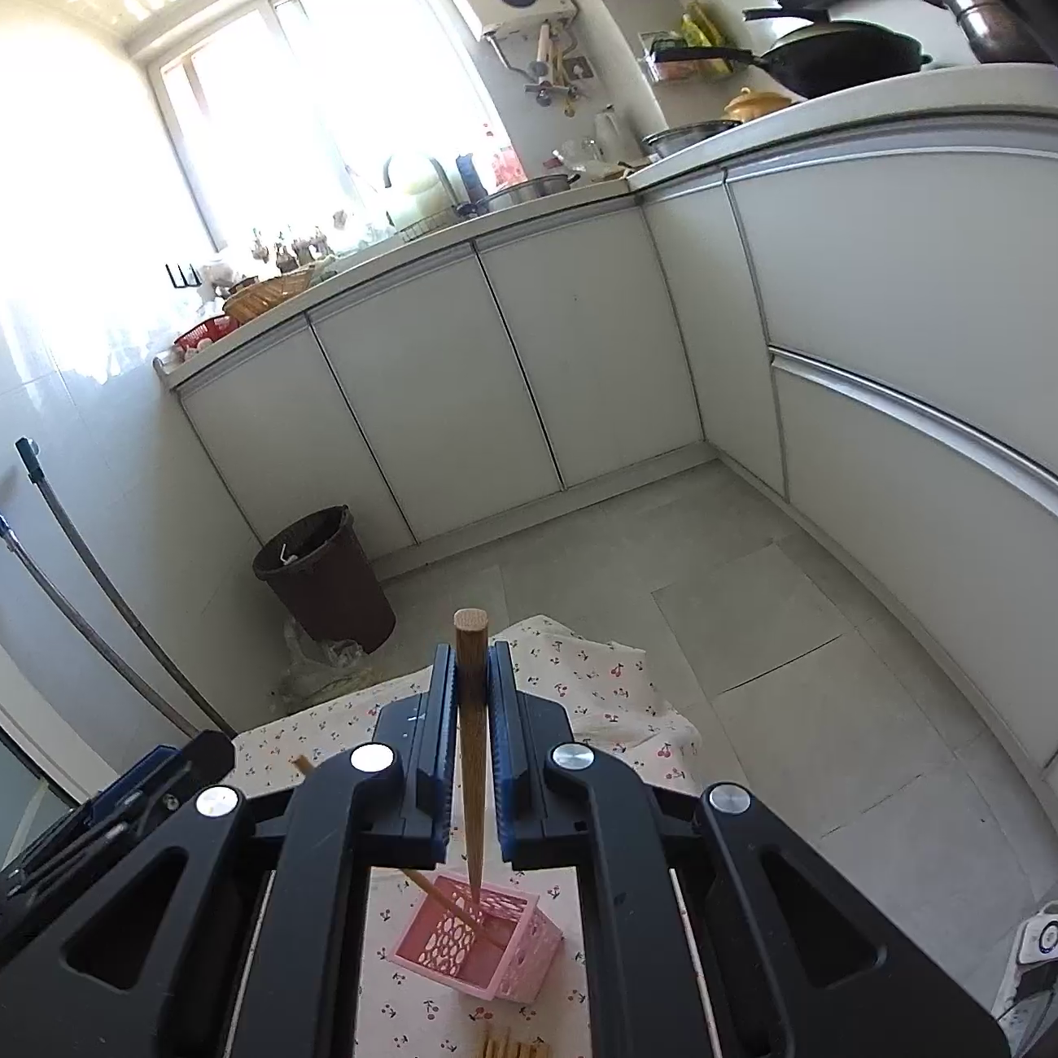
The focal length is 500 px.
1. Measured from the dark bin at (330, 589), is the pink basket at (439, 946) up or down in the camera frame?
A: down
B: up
A
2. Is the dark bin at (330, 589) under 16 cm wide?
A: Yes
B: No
B
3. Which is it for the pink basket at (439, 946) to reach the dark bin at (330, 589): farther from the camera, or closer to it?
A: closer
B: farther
B
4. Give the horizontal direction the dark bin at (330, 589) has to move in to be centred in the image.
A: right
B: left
A
